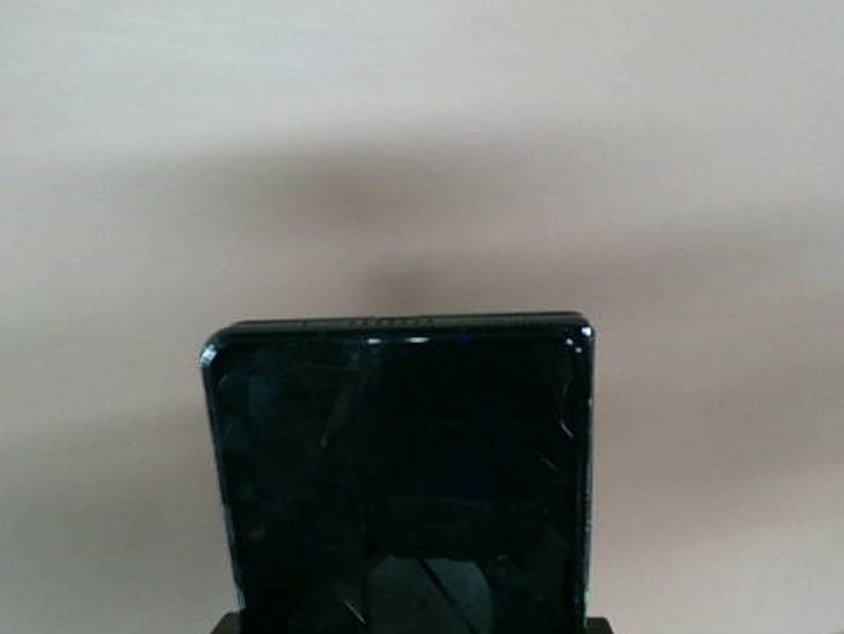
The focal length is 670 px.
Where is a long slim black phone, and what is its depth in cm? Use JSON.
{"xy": [404, 458], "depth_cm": 12.6}
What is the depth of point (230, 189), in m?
0.235
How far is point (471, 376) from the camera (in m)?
0.122
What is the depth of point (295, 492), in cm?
12.7
